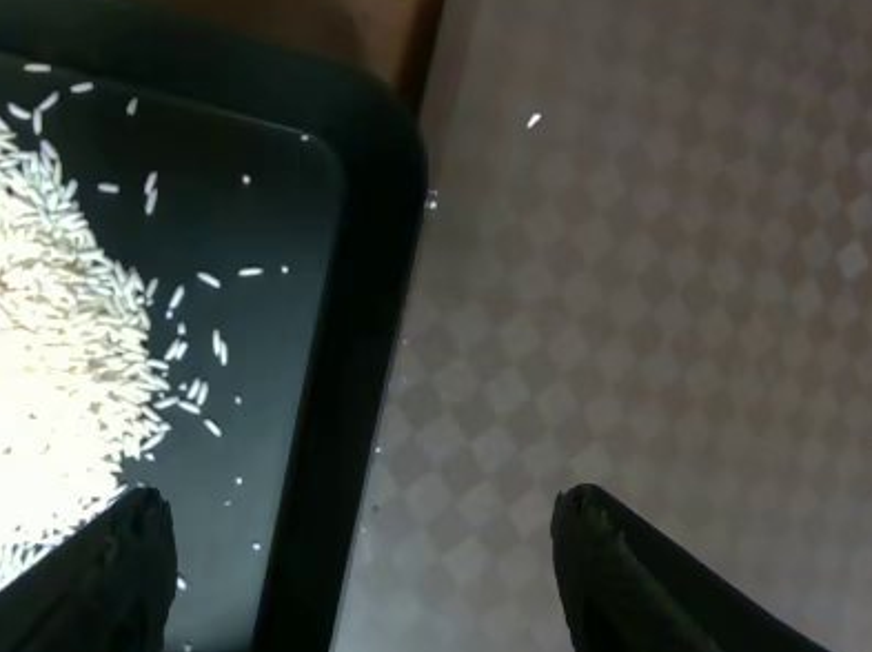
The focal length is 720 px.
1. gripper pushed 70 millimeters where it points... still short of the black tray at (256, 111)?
yes
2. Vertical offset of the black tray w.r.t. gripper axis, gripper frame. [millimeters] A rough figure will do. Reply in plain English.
The black tray is 24 millimeters up.
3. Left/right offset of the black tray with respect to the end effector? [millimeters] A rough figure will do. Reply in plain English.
Roughly 27 millimeters to the left.
